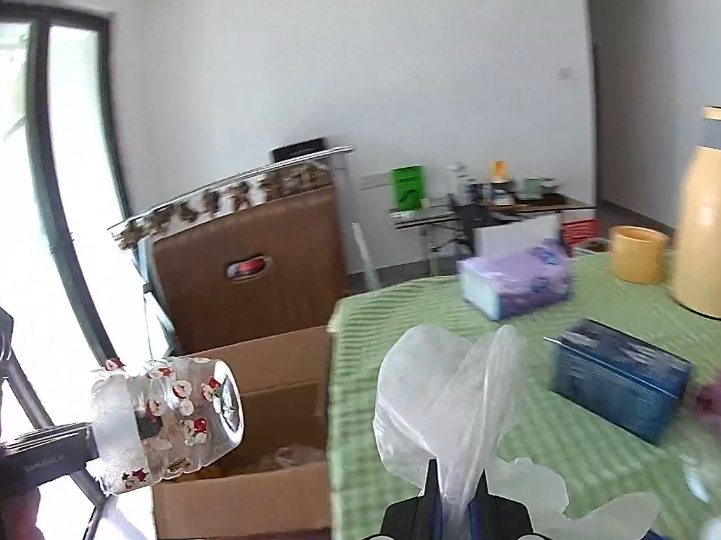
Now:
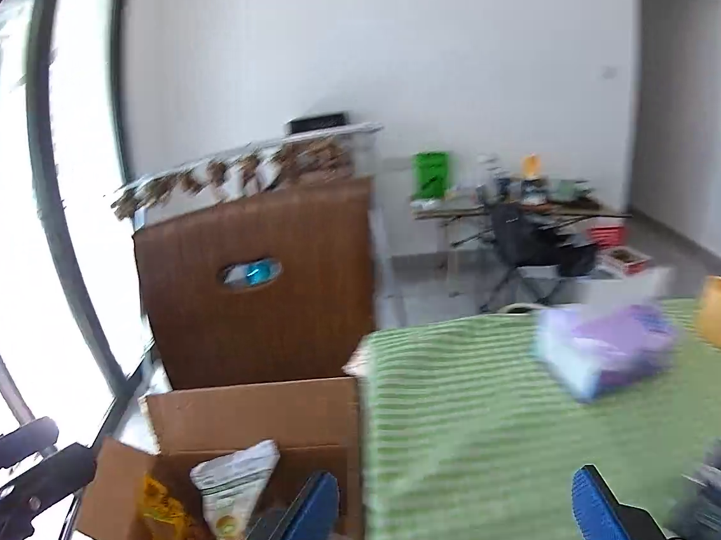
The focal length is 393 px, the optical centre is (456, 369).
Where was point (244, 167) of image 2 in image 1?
[235, 194]
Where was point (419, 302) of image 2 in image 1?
hidden
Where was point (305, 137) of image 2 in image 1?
[286, 164]
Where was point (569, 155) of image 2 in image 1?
[535, 156]
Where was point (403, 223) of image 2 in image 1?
[385, 234]
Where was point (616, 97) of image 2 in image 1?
[574, 96]
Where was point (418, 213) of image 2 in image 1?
[397, 223]
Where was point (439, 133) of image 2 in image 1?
[411, 149]
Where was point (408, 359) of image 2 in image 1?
[368, 308]
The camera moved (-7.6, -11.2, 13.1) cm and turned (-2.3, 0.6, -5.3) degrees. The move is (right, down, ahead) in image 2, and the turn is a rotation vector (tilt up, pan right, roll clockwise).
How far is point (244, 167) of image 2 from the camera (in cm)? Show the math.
In image 1: (235, 194)
Lens distortion: too large to triangulate
Depth ≈ 141.5 cm
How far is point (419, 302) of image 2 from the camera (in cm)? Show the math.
In image 1: hidden, so can't triangulate
Depth ≈ 207.9 cm
